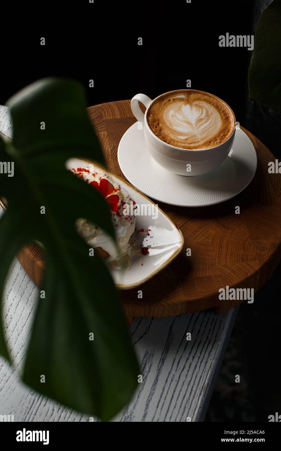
From this photo, how wide is the white coffee cup seen at 179,154? Answer: 93mm.
More than 40mm wide: is that true of the dessert remnant seen at 117,219? Write 1 for yes and 0 for no. Answer: 1
From this photo, how wide is the cappuccino in cup seen at 186,130? Answer: 95mm.
need width of the white saucer seen at 184,184 Answer: 147mm.
